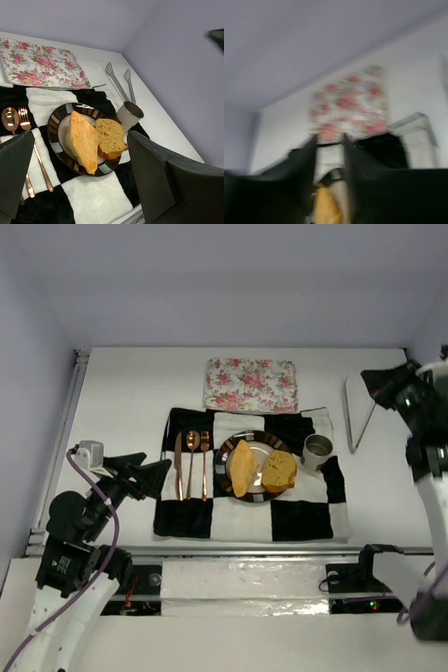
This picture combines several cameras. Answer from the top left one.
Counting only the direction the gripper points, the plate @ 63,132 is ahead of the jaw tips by 7 in.
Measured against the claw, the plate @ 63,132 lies left.
